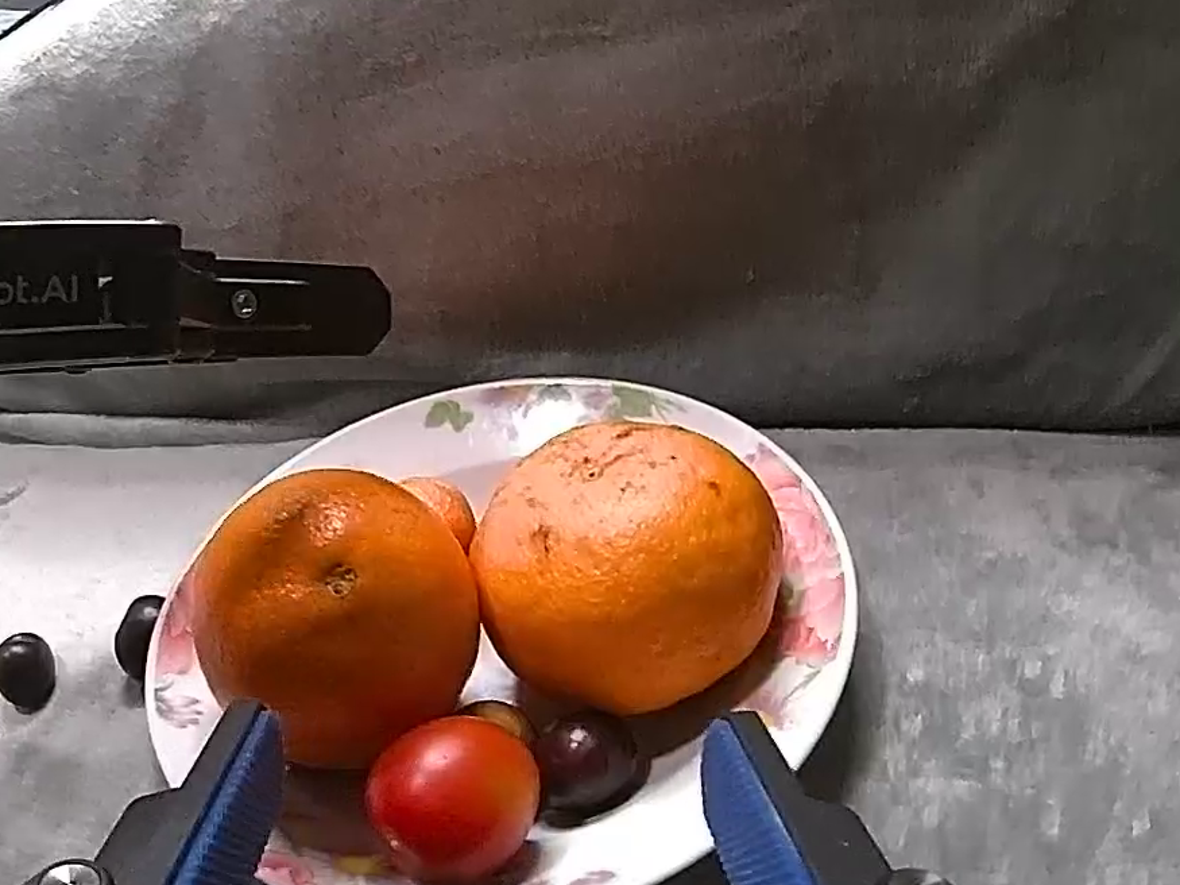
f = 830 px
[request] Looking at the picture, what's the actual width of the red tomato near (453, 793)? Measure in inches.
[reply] roughly 1.2 in
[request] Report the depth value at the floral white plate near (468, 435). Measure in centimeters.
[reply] Its depth is about 26.8 cm.
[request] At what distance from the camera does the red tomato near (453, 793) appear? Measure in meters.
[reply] 0.141 m or so.
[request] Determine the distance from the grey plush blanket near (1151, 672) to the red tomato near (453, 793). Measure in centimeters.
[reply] They're about 18.4 cm apart.
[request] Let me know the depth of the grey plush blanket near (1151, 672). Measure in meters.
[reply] It's 0.164 m away.
